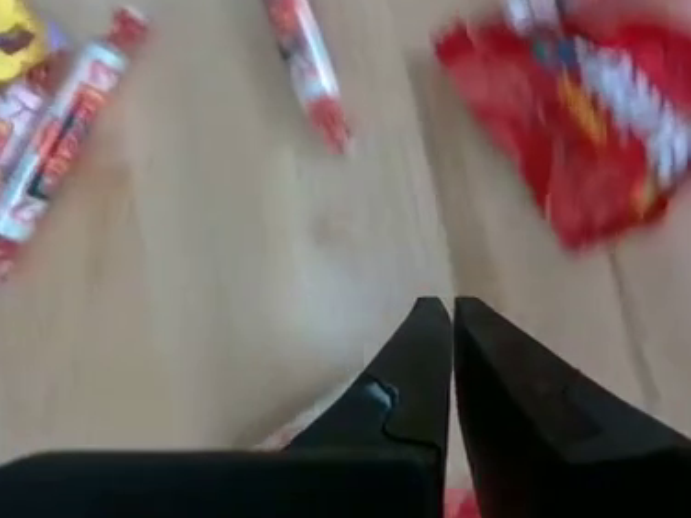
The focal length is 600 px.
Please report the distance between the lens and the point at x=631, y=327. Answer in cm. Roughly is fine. 16 cm, roughly.
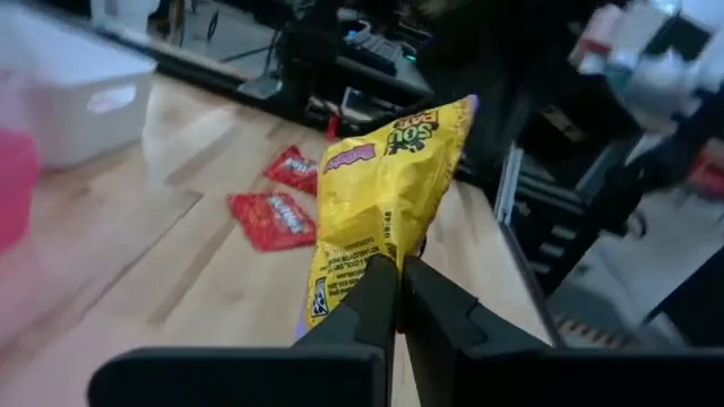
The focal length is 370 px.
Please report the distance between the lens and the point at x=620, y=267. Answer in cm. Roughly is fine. 277 cm, roughly.
